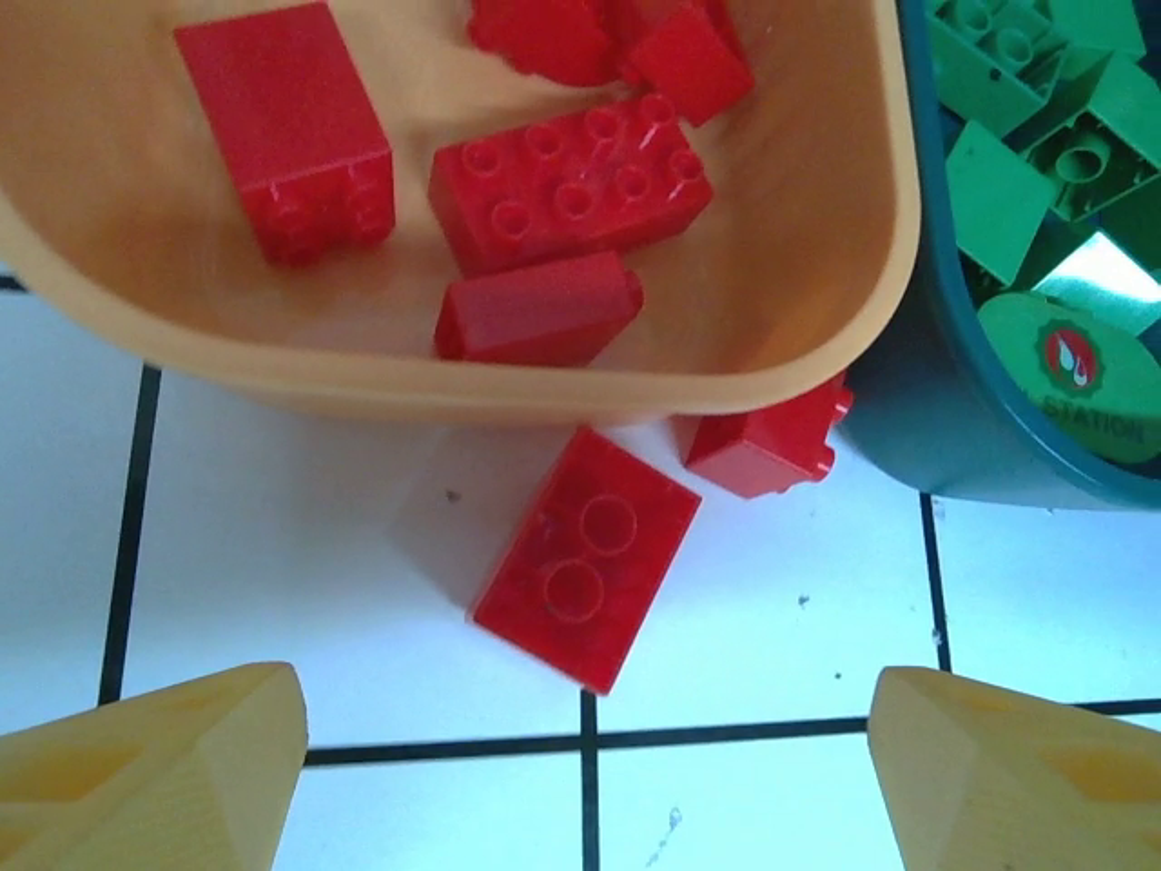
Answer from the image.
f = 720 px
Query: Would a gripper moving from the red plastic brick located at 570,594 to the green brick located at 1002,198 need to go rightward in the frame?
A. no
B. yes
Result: B. yes
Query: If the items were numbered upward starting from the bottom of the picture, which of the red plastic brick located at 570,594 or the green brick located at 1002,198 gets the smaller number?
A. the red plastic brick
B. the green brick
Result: A. the red plastic brick
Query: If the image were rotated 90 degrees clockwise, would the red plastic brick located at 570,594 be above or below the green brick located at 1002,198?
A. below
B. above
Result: B. above
